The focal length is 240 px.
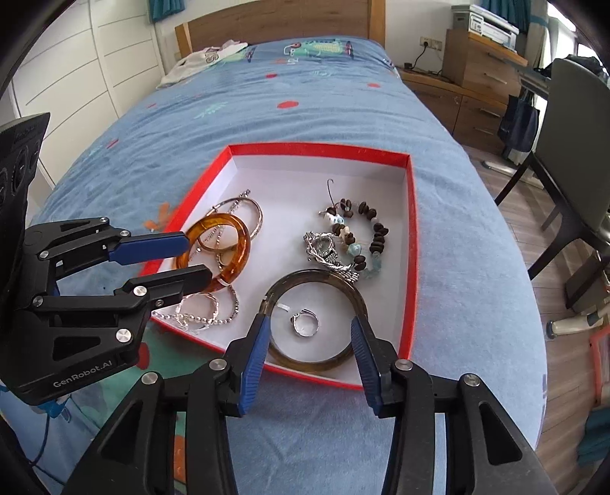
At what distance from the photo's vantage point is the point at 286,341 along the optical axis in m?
0.16

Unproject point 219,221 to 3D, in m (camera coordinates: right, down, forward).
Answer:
(-0.083, -0.035, 0.202)

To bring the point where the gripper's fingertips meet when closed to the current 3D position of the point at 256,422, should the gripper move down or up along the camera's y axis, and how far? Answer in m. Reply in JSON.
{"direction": "down", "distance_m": 0.065}

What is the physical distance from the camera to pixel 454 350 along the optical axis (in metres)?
0.14

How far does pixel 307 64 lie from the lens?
2.386 ft

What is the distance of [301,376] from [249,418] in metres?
0.05

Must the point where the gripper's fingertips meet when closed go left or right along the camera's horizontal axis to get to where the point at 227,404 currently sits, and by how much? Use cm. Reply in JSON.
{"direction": "left", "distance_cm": 2.8}

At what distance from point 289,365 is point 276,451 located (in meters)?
0.06

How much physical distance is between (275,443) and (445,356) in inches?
4.95

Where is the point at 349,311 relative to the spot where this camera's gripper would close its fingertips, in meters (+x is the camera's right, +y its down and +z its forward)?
(0.027, 0.001, 0.036)

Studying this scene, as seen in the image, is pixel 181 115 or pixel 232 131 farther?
pixel 181 115

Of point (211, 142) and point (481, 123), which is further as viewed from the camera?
point (481, 123)

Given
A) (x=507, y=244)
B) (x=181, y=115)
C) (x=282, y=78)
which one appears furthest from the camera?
(x=282, y=78)

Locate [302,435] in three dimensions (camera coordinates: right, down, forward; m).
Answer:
(-0.005, 0.106, 0.112)

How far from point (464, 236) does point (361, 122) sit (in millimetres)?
246

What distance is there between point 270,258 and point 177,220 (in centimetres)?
9.7

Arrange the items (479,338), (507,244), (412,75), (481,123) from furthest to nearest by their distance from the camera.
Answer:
(481,123) > (412,75) > (507,244) > (479,338)

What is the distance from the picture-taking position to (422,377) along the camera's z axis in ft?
0.22

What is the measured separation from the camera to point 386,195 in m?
0.22

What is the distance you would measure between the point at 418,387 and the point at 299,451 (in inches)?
3.68

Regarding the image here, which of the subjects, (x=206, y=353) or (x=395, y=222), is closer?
(x=206, y=353)

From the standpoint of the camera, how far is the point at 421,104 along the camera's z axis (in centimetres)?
46.8

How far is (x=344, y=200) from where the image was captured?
210 mm

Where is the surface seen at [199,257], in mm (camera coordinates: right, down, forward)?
(-104, -2, 204)

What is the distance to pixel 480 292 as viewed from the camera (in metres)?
0.16

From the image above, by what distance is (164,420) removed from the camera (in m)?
0.05

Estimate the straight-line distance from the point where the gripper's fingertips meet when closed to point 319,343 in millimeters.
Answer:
33
